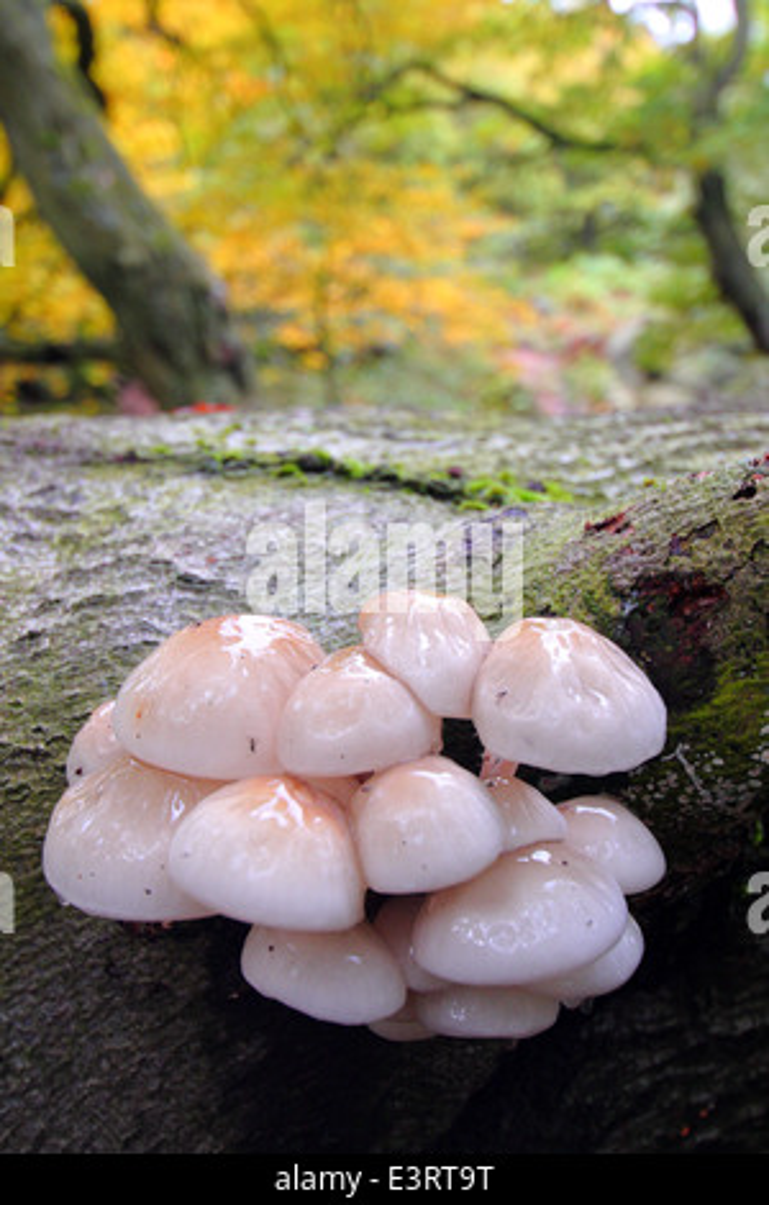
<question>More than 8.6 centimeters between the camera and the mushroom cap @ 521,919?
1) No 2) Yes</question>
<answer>2</answer>
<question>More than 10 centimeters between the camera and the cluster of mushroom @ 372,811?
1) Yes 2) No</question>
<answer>1</answer>
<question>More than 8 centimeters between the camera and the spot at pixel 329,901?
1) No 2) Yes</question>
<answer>2</answer>
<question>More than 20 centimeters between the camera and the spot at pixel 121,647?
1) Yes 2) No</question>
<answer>1</answer>
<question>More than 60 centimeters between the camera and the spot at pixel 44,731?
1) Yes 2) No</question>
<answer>2</answer>
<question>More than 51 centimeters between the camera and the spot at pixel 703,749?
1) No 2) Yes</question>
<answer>1</answer>
